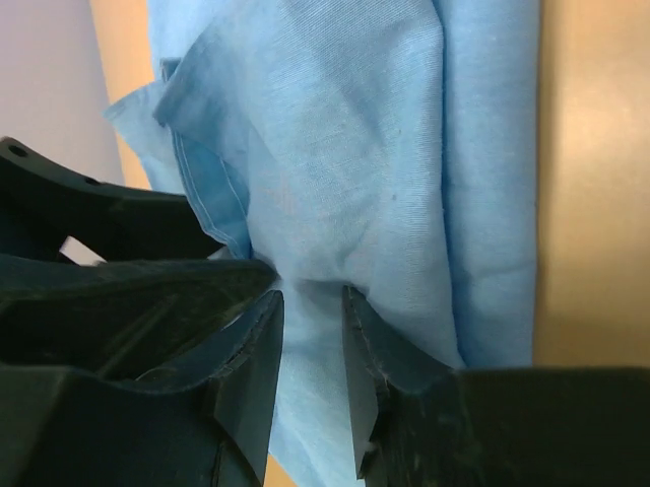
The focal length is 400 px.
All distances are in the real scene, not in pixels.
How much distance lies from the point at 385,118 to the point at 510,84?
31 millimetres

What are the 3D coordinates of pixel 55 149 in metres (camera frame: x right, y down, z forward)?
(-0.444, -0.158, 0.648)

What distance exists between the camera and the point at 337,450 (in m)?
0.160

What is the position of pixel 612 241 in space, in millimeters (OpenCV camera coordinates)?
(54, -1, 75)

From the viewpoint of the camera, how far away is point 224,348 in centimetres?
8.9

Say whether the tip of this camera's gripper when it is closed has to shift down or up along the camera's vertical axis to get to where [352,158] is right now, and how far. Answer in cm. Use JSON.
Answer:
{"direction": "up", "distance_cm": 4.4}

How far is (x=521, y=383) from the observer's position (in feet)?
0.108

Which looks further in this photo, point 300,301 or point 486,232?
point 300,301

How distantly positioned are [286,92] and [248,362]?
7.9cm

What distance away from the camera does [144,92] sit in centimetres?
20.0

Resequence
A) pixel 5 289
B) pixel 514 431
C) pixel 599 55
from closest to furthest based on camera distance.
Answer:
pixel 514 431 → pixel 599 55 → pixel 5 289

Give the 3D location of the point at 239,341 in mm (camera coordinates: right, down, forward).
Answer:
(-20, 22, 94)

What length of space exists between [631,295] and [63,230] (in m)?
0.214

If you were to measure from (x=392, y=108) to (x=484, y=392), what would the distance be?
3.23 inches

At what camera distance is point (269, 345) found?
0.377 feet

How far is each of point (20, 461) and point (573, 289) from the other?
9.2 centimetres

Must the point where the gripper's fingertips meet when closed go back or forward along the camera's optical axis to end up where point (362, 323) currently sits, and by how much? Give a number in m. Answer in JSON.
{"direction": "back", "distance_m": 0.043}

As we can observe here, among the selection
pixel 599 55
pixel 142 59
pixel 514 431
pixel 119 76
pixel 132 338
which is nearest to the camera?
pixel 514 431

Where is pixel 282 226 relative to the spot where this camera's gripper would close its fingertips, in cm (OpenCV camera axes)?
(-1.1, -2.6, -0.2)

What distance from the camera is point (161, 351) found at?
0.156 m

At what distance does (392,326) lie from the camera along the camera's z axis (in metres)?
0.112

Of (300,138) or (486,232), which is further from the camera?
(300,138)

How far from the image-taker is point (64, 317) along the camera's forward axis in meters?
0.133

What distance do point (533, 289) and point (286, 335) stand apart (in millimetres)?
105

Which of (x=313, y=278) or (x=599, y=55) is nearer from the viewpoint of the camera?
(x=599, y=55)

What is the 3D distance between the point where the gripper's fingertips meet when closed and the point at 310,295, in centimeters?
0.2

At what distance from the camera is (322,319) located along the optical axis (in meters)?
0.150
